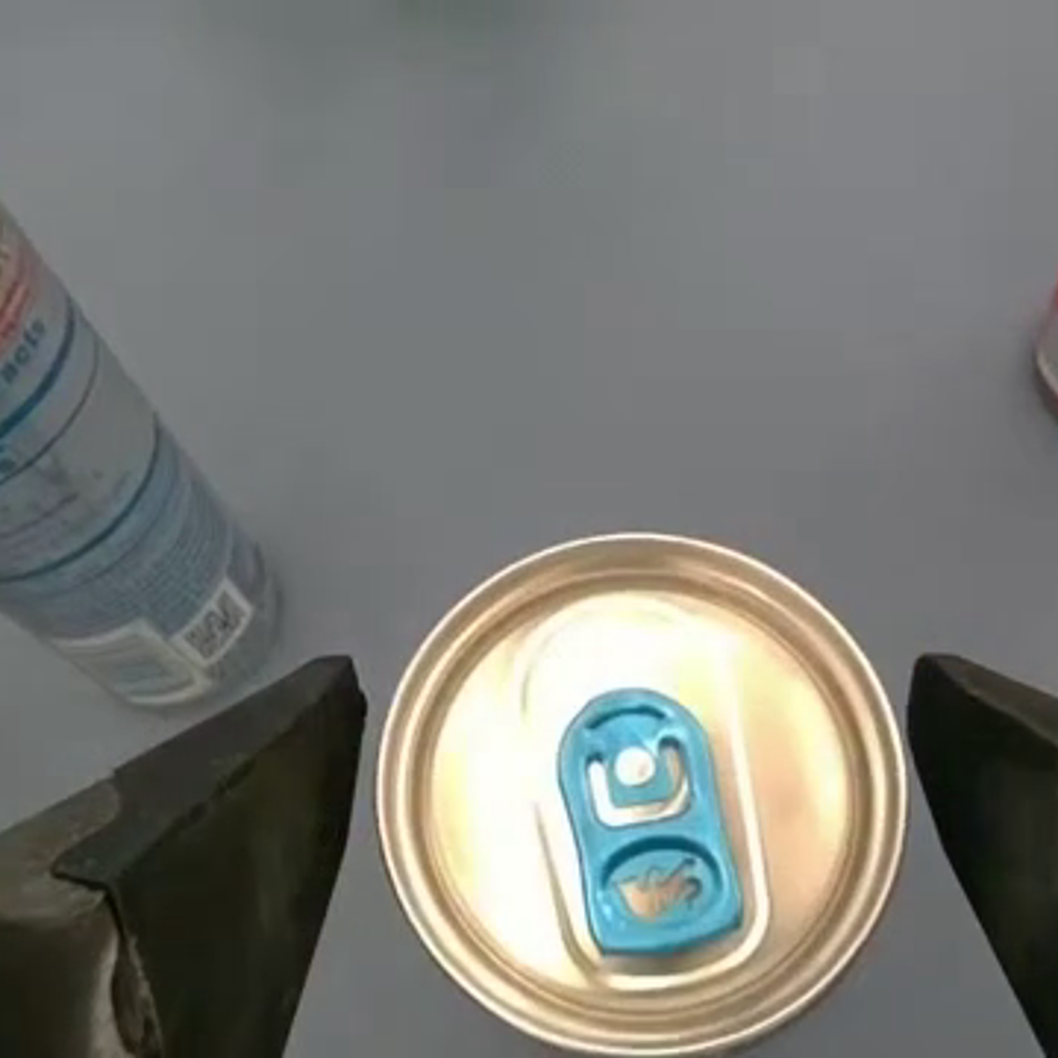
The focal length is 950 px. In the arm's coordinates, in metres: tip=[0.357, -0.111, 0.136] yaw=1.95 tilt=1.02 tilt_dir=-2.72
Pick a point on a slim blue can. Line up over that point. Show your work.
Slim blue can: at (624, 794)
Where the gripper would land: (634, 704)
Error right in the image ≈ -0.002 m
Error up in the image ≈ -0.014 m
Image right, in the arm's axes = (cos(yaw), sin(yaw)) = (cos(1.95), sin(1.95)) = (-0.370, 0.929)
Image up, in the arm's axes = (-sin(yaw), cos(yaw)) = (-0.929, -0.370)
Move = error right × image right + error up × image up = -0.002 × (-0.370, 0.929) + (-0.014) × (-0.929, -0.370) = (0.014, 0.003) m
New position = tip + move = (0.357, -0.111) + (0.014, 0.003) = (0.371, -0.108) m
Length of the move = √(0.014² + 0.003²) = 0.014 m
Already lined up (within 0.02 m)? 0.014 < 0.02, so yes
